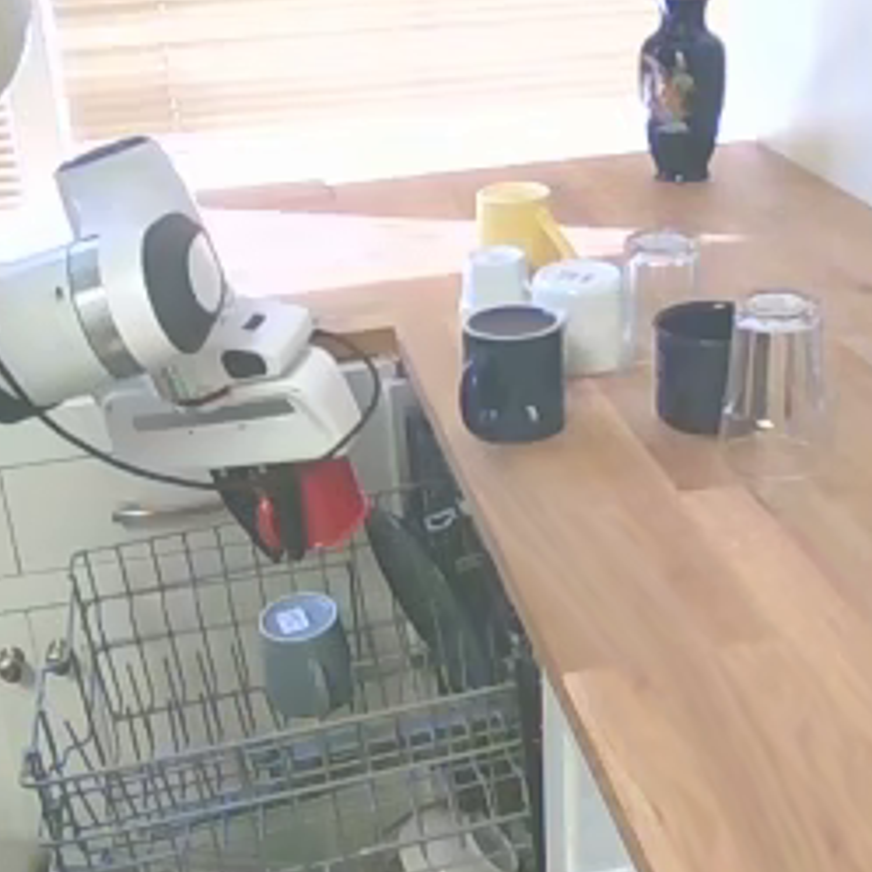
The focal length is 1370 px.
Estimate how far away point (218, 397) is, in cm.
98.9
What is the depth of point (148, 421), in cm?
102.9
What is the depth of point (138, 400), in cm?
101.6
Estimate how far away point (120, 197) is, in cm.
87.3
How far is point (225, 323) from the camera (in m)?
0.963
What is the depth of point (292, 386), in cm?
95.3
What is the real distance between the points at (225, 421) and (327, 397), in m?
0.083
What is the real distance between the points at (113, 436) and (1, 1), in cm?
43.5
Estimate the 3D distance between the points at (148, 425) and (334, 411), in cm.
15.2
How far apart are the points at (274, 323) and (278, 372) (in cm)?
3.6
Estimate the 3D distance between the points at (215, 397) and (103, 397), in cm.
10.1
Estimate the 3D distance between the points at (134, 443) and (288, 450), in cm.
13.1
